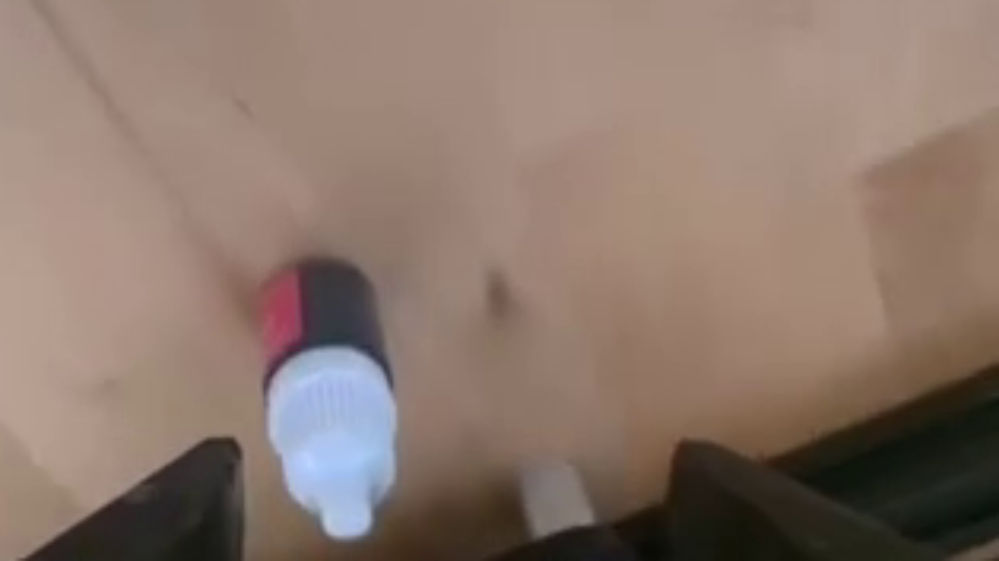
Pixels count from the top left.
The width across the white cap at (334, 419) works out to 1.5 cm.
